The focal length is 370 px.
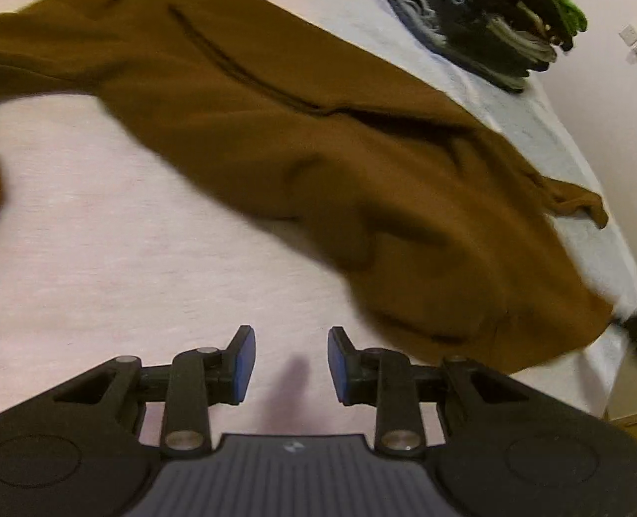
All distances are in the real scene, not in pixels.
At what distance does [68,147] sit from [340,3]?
1.538 feet

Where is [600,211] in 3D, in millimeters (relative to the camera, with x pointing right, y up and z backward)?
(590, 90, -586)

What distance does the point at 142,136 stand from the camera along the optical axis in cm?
21.1

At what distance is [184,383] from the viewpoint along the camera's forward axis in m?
0.079

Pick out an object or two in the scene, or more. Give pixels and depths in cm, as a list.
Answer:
- pale bedcover (114, 247): 17.8 cm
- large brown garment (283, 128): 21.8 cm

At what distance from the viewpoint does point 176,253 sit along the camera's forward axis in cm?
19.5

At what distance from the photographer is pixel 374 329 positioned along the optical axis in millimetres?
224

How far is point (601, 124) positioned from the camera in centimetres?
120.7

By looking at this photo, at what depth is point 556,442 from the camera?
53mm

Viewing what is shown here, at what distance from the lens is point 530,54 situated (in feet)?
1.778

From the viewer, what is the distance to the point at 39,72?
6.94 inches

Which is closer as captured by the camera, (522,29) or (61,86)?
(61,86)

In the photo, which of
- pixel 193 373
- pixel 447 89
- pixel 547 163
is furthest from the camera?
pixel 547 163

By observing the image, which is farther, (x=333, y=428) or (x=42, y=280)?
(x=333, y=428)

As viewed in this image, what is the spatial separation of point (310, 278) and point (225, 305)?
0.194 feet

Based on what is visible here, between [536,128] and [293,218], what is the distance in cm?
68.0

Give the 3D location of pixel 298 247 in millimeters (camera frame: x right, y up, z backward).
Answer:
(-13, 7, -235)

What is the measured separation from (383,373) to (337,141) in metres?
0.168
